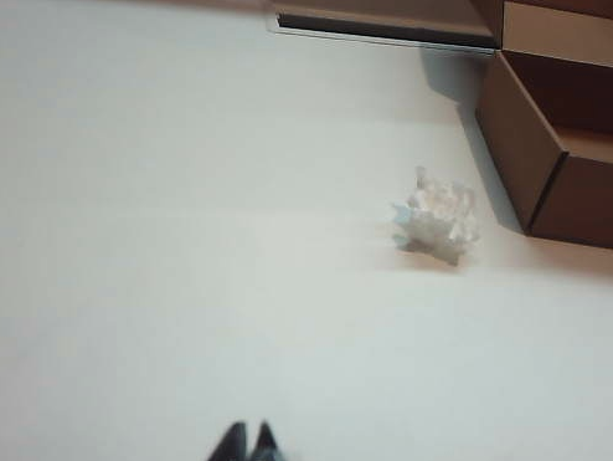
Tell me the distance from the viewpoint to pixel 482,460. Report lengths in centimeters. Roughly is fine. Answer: 24
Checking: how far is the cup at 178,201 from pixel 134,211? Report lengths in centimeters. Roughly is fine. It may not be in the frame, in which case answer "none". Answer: none
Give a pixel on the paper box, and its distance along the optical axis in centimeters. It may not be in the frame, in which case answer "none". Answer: 595,106, 51 cm
